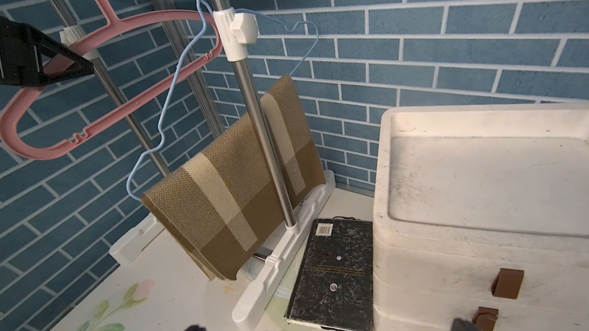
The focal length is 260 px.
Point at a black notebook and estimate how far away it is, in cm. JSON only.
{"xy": [330, 302], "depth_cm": 46.0}
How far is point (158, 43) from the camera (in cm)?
64.0
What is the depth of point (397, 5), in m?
0.417
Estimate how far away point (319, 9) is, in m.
0.472
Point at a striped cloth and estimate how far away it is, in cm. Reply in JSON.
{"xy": [216, 205], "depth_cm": 37.2}
